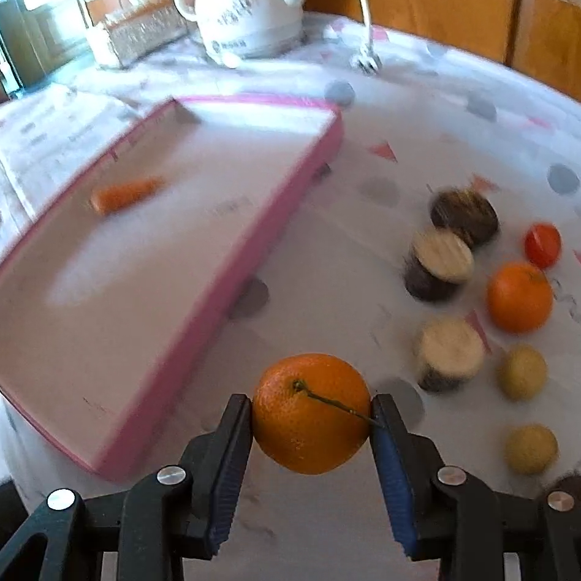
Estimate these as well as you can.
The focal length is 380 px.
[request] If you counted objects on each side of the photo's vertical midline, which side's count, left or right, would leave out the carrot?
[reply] Right.
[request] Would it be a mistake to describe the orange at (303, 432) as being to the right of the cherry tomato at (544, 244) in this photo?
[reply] Yes.
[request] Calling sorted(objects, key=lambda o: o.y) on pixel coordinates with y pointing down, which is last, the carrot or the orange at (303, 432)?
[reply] The orange.
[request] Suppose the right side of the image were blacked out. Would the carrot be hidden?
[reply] No.
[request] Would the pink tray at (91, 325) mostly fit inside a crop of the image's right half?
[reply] No.
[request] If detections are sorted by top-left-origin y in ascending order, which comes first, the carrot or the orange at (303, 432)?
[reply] The carrot.
